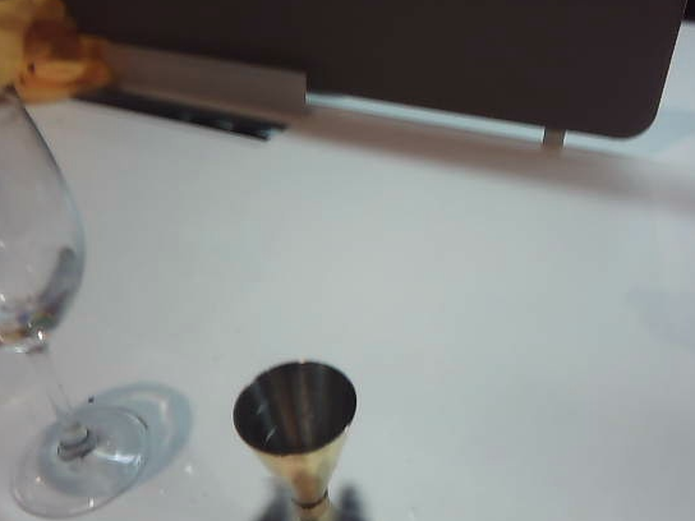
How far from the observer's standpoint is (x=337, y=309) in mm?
446

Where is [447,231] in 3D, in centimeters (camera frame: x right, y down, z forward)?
(9.3, -2.7, 53.5)

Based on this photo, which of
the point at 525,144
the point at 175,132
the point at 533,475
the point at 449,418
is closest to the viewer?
the point at 533,475

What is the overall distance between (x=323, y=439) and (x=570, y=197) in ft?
1.491

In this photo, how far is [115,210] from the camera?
0.590 metres

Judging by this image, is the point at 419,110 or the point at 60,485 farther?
the point at 419,110

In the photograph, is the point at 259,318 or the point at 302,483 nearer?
the point at 302,483

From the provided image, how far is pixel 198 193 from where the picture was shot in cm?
61.4

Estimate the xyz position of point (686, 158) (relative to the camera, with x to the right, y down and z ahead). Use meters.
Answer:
(0.381, -0.114, 0.643)

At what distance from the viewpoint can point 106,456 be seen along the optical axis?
0.337 m

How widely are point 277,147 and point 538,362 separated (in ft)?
1.421

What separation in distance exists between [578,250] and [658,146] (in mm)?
272

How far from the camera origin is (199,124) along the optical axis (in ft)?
2.547

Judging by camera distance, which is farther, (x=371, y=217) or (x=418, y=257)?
(x=371, y=217)

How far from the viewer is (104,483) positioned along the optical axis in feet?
1.064

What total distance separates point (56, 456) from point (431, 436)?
0.710 ft

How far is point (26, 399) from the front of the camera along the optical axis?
0.383 metres

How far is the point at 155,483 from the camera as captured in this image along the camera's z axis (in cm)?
32.6

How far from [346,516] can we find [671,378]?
0.758 feet

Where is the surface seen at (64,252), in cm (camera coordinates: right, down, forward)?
(-12.3, -0.4, 26.0)

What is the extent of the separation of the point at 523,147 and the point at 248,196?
0.327 m

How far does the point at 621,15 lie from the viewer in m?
0.568

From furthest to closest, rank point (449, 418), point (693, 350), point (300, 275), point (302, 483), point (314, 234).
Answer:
point (314, 234) > point (300, 275) > point (693, 350) > point (449, 418) > point (302, 483)
